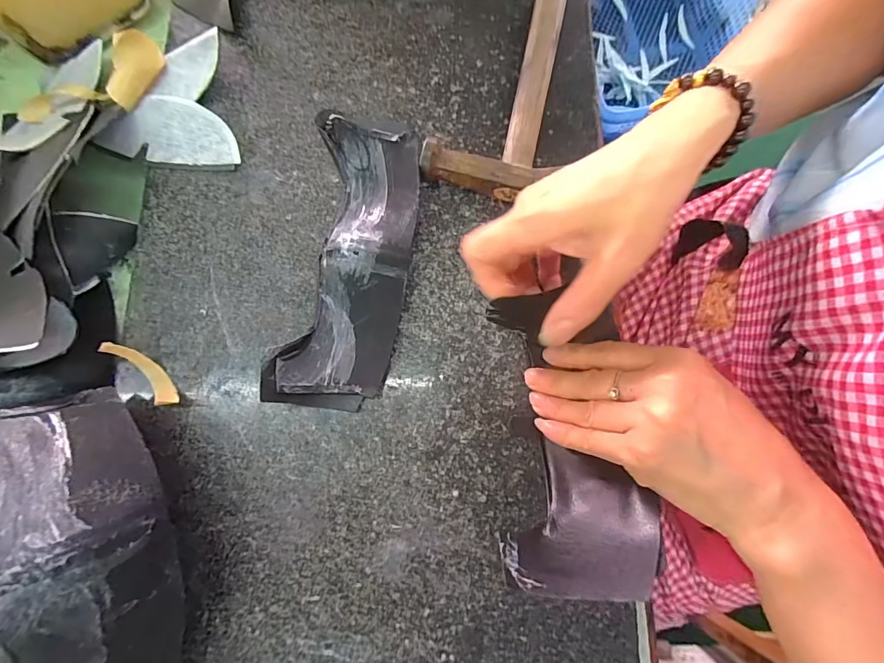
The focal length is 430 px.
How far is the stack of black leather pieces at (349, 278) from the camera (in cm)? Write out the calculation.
Endpoints: (380, 124), (319, 407)
Actual span ≈ 19.5 cm
Apparent span = √((380 - 319)² + (407 - 124)²) = 289 px
Distance from the camera = focal length × actual span / apparent span = 430 × 19.5 / 289 = 29.0 cm
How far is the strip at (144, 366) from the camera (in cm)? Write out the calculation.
Endpoints: (110, 342), (175, 404)
Actual span ≈ 5.8 cm
Apparent span = √((175 - 110)² + (404 - 342)²) = 90 px
Distance from the camera = focal length × actual span / apparent span = 430 × 5.8 / 90 = 27.7 cm
